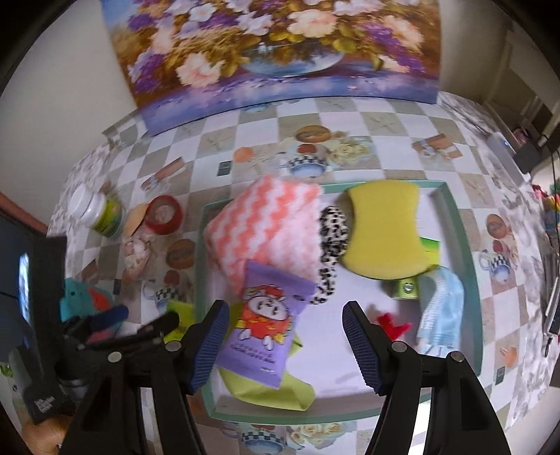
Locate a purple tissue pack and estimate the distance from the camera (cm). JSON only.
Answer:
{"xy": [266, 329], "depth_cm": 16.8}

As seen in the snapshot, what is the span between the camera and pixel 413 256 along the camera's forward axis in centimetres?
16.3

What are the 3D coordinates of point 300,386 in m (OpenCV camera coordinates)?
(0.017, 0.139, 0.181)

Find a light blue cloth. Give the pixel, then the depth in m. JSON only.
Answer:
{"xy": [441, 308], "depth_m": 0.155}

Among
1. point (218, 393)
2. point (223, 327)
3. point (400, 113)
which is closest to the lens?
point (223, 327)

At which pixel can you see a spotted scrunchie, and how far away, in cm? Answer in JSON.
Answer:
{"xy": [331, 245], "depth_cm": 18.8}

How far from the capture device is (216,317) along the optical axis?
97 millimetres

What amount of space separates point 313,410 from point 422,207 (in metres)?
0.262

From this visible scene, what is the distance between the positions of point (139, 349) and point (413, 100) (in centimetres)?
52.6

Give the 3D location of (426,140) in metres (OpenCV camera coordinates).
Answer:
(0.225, -0.166, 0.254)

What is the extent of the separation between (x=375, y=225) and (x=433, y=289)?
81 millimetres

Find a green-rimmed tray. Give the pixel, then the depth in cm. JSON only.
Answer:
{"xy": [464, 245], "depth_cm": 18.0}

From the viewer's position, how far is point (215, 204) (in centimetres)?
22.8

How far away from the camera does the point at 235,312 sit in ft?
0.687

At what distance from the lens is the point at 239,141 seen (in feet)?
0.980

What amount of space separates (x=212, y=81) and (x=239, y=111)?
8.0cm

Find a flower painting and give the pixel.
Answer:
[277,53]

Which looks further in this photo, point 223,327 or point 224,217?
point 224,217

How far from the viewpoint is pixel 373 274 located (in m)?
0.180

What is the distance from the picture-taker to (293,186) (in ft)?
0.524

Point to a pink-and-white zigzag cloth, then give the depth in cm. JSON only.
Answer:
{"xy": [266, 228], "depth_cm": 16.4}

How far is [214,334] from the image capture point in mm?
90

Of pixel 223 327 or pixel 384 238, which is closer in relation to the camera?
pixel 223 327
